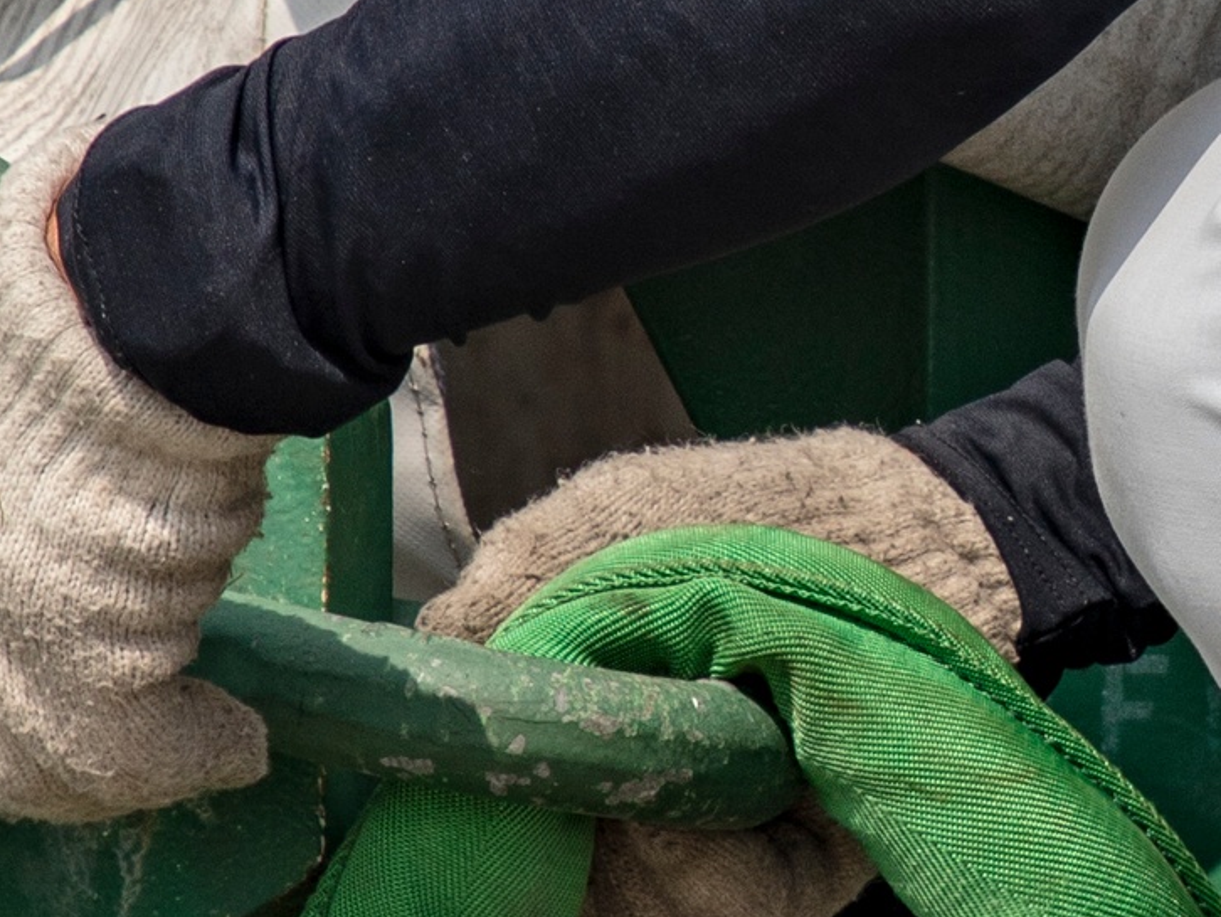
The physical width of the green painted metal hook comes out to 4 cm.
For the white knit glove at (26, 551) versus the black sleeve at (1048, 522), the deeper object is the black sleeve.
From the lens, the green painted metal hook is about 115 cm away.
